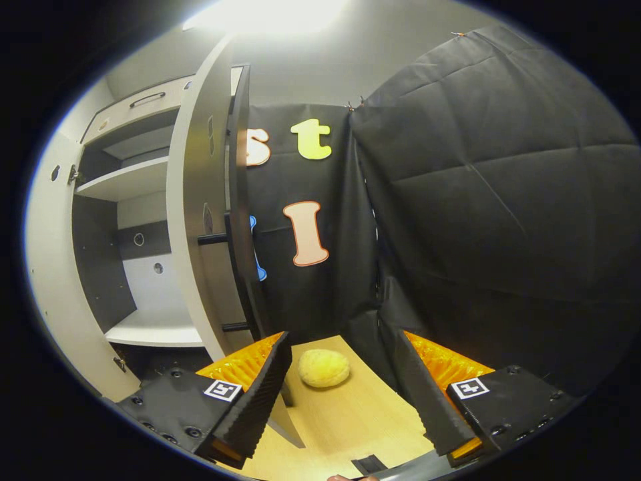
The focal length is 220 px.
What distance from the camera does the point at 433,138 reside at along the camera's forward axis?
51.9 cm

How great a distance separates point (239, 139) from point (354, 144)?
0.772 metres

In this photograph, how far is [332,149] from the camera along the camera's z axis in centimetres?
97.5

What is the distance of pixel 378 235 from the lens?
100.2cm

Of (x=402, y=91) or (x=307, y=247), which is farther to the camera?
(x=307, y=247)

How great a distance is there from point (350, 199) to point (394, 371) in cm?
109.0

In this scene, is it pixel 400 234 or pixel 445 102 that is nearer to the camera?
pixel 445 102

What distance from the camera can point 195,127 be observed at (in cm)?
14.3

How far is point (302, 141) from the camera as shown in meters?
0.928

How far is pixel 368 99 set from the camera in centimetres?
82.2

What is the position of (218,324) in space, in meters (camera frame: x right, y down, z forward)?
(-0.093, 0.083, 0.164)

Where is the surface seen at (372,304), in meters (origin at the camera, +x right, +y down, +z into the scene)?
(0.254, 0.363, 1.006)

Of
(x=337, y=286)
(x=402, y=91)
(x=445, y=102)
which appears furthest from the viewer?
(x=337, y=286)

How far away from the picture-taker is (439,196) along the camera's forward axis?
0.563m

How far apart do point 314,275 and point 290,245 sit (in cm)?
19.1

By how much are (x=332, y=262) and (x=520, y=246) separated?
0.778 meters

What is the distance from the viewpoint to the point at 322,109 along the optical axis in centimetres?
95.5
